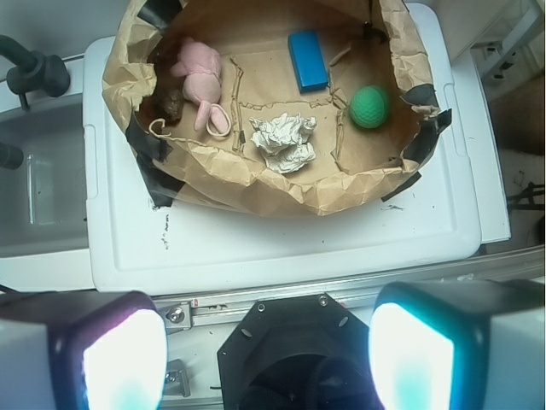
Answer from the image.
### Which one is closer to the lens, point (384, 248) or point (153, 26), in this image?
point (153, 26)

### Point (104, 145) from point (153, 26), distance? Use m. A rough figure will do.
0.14 m

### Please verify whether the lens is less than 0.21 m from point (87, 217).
no

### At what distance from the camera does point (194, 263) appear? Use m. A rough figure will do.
0.29 m

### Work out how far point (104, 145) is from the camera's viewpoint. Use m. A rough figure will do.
0.30 m

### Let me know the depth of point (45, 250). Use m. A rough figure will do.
0.30 m

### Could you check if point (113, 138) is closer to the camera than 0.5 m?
yes

